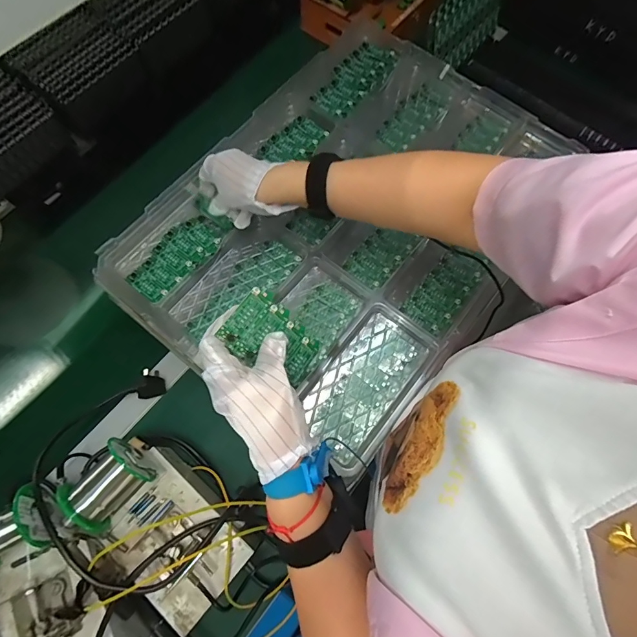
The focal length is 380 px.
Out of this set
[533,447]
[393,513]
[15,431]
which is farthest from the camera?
[15,431]

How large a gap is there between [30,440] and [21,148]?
469 mm

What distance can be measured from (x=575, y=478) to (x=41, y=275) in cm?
87.8

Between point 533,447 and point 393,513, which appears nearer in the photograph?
point 533,447

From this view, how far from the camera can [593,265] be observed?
0.221m

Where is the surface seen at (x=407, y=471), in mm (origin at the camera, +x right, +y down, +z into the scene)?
(61, 104, 258)

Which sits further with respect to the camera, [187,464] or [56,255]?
[56,255]

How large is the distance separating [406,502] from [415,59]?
623 mm

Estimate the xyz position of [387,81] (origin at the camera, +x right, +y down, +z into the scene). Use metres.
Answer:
(0.104, -0.356, 0.582)

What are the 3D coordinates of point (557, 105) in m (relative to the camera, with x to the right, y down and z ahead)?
(0.491, -0.438, 0.799)

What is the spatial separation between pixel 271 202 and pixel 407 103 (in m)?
0.329

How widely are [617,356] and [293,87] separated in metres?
0.534

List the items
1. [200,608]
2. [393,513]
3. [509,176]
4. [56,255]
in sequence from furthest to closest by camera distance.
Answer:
[56,255] > [200,608] > [509,176] > [393,513]

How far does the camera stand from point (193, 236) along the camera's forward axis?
48.7 centimetres

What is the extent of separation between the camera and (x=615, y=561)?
6.04 inches

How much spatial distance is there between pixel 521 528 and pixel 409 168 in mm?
292

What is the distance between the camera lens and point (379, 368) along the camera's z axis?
0.448m

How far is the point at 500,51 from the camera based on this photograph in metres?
0.821

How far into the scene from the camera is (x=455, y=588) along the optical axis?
0.190m

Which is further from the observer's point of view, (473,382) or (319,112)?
(319,112)

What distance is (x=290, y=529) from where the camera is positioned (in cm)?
27.9

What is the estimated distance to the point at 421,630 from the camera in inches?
7.57

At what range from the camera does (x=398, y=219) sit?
0.376m
